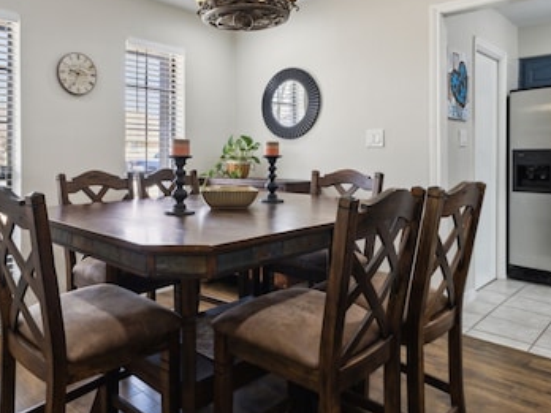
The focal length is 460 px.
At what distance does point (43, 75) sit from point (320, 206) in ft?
6.75

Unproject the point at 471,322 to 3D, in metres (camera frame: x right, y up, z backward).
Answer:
(1.29, -0.76, -3.45)

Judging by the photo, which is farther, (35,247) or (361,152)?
(361,152)

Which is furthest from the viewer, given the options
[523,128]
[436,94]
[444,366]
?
[523,128]

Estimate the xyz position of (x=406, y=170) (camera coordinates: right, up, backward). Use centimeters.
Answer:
(90, 27, -342)

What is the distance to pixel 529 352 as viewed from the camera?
3007 mm

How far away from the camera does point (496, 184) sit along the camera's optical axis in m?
4.46

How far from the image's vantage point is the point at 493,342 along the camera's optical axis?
3.13 m

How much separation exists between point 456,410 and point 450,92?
2260 mm

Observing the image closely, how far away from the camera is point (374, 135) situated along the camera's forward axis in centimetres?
354

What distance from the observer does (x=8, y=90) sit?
108 inches

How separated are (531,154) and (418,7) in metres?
1.91

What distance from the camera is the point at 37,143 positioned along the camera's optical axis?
9.41 ft

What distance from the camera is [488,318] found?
11.5ft

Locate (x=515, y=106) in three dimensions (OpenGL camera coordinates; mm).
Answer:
(2097, 914, -4411)

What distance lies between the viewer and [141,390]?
2264 millimetres

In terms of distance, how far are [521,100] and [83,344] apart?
169 inches

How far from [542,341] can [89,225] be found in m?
2.86

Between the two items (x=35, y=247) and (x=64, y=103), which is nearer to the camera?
(x=35, y=247)

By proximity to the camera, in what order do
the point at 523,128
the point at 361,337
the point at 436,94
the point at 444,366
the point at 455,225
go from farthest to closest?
the point at 523,128, the point at 436,94, the point at 444,366, the point at 455,225, the point at 361,337

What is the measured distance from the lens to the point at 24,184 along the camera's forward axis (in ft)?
9.32

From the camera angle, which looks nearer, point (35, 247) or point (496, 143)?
point (35, 247)

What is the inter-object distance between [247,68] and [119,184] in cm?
210
